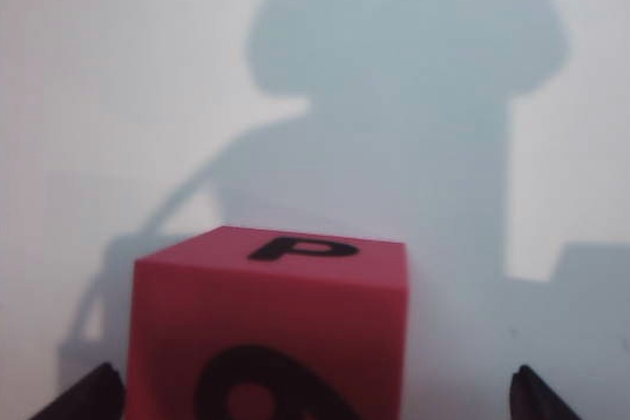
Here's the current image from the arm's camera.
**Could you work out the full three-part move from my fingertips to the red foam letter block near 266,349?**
Left by 1.0 cm, then up by 0.5 cm, then forward by 0.4 cm.

